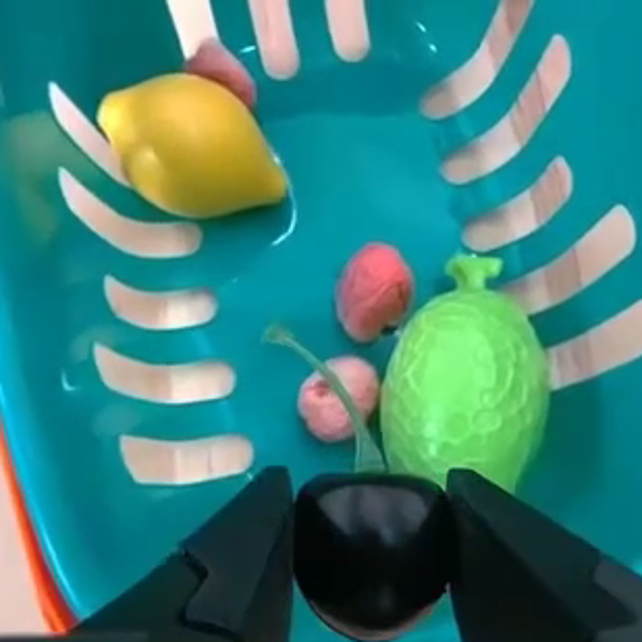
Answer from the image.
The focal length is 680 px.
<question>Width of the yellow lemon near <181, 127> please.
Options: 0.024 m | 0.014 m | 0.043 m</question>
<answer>0.043 m</answer>
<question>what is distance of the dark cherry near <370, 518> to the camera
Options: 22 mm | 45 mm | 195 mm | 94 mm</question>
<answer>94 mm</answer>
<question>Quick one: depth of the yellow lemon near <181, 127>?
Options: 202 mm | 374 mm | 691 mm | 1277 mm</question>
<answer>202 mm</answer>
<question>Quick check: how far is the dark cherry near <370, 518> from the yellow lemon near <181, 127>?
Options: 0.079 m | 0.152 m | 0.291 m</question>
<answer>0.152 m</answer>
